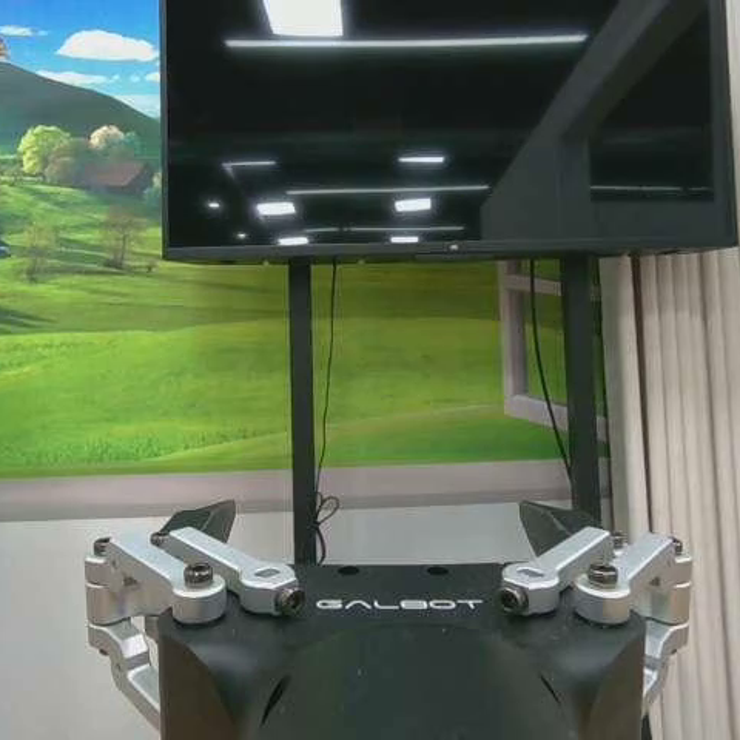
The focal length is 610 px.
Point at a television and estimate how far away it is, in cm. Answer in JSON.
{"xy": [441, 122], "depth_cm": 101.3}
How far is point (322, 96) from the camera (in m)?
1.009
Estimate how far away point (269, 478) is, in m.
1.211
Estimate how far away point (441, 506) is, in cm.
122.7
